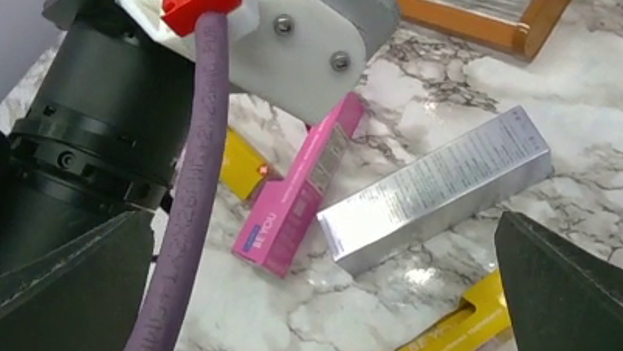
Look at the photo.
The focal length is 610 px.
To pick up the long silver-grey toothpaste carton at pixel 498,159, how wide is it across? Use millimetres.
Roughly 54 mm.
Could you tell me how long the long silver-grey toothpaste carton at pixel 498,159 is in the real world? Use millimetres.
Somewhere around 167 mm.
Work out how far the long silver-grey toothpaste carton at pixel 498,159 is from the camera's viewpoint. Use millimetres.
Its depth is about 421 mm.
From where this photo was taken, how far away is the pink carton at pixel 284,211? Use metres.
That's 0.468 m.
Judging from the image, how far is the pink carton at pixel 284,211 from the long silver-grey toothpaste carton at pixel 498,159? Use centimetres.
Looks like 16.5 cm.
